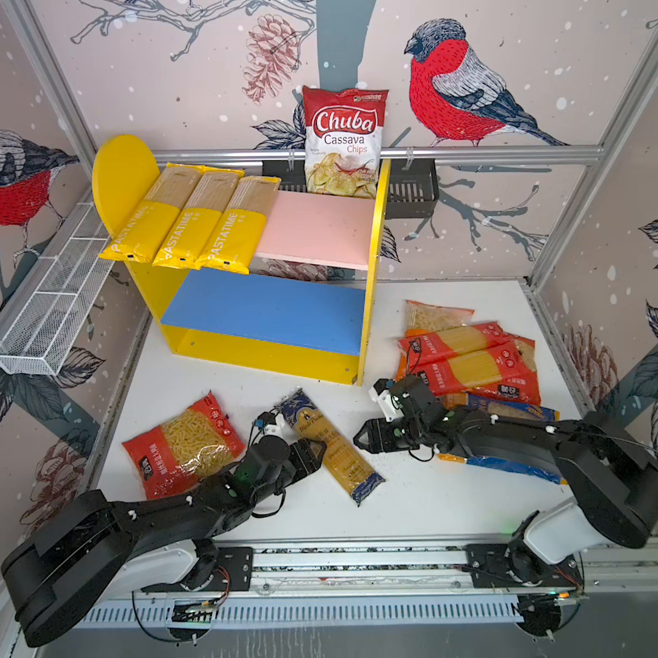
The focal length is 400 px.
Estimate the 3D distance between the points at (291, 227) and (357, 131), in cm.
27.8
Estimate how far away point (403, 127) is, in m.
0.923
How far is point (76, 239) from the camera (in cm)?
84.3
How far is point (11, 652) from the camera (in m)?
0.684
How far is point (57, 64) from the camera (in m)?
0.801
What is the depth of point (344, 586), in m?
0.734
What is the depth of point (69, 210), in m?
0.886
